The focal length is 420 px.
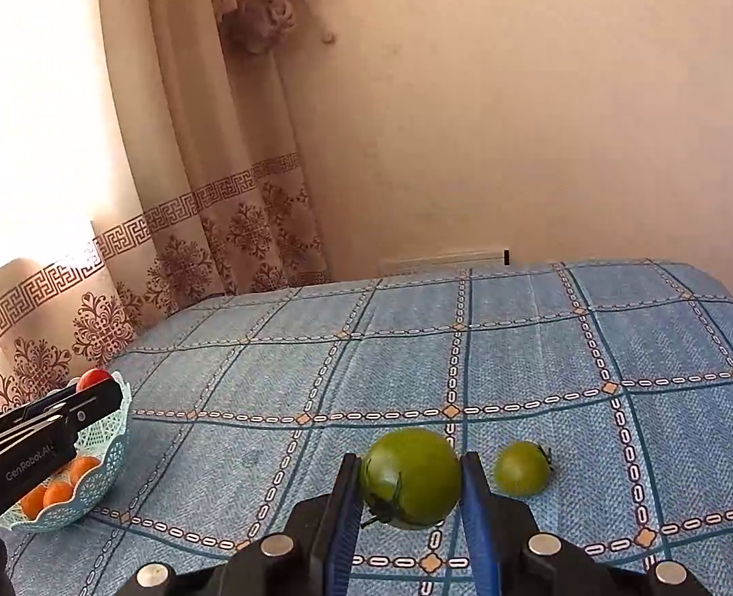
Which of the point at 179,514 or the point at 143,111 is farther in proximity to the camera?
the point at 143,111

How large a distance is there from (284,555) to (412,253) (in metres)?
1.302

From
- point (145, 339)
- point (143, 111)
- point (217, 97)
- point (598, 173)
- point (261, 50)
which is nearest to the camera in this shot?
point (145, 339)

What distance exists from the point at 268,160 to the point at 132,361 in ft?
2.784

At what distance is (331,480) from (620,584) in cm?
25.1

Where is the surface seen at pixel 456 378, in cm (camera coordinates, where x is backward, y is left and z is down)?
(-34.8, -7.6, 6.8)

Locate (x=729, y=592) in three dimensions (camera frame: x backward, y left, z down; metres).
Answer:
(-0.112, -0.184, 0.143)

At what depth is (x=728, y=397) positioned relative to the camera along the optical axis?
0.749ft

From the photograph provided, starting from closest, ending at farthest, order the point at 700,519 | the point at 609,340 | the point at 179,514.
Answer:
the point at 700,519, the point at 179,514, the point at 609,340

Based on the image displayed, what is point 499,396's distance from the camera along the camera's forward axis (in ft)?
1.034

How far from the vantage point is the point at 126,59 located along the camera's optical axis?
613 mm

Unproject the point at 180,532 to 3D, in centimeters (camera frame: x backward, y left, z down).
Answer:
(-25.7, 14.5, 16.7)

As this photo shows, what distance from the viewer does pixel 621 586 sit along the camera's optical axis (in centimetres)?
5.4

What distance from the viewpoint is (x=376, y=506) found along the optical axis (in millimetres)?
103

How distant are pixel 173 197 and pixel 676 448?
0.865m

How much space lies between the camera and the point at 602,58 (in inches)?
36.55

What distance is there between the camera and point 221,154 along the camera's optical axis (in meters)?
0.901

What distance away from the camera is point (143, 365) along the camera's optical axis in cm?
51.0

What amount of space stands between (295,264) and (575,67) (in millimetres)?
1046

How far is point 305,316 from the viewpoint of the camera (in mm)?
533

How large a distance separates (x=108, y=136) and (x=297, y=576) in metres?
0.781

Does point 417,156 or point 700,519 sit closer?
point 700,519
